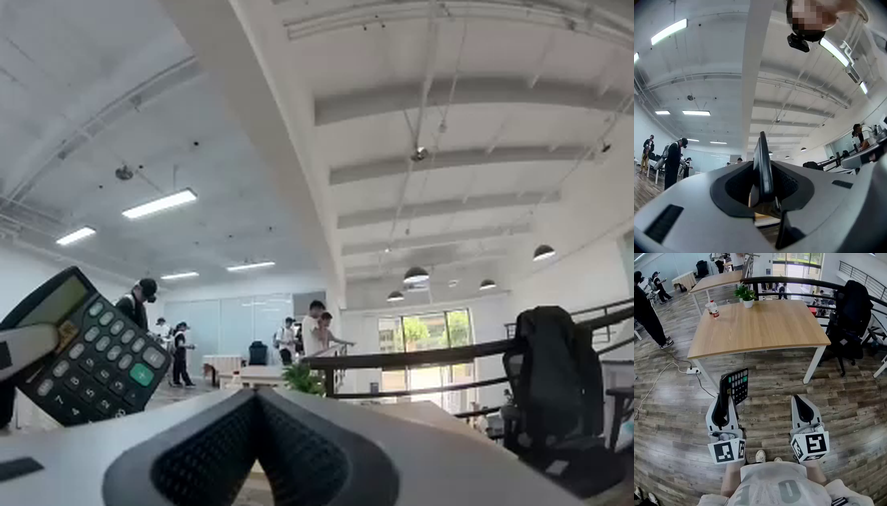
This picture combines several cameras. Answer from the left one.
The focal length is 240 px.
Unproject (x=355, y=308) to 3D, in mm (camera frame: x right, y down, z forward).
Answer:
(1347, 1866, 8326)

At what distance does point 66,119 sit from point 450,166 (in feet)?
18.663

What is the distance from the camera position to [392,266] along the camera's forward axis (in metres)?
8.316

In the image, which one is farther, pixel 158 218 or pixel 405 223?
pixel 405 223

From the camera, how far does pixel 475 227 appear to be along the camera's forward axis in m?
6.663

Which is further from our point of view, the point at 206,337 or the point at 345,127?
the point at 206,337

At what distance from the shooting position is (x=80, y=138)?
2019 mm

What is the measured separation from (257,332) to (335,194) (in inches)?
168.90

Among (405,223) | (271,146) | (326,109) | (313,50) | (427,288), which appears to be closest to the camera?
(271,146)

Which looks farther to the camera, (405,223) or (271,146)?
(405,223)

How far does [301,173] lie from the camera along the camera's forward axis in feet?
5.120

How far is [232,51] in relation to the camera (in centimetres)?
75.7

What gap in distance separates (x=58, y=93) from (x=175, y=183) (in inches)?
92.04

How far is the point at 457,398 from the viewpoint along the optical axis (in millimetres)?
7415

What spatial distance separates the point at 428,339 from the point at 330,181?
648.6 centimetres

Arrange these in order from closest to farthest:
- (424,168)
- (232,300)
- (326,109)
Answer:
(326,109) → (424,168) → (232,300)

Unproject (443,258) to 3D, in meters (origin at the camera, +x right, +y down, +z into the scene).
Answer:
(4.017, 0.134, 7.646)

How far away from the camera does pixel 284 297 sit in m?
6.924

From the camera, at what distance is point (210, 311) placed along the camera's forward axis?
6651 millimetres

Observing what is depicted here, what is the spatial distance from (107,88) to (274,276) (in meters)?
6.038

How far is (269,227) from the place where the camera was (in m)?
5.808

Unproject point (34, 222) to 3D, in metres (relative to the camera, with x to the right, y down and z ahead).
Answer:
(-5.872, -0.856, 2.992)

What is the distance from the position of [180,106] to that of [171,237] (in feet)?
13.512
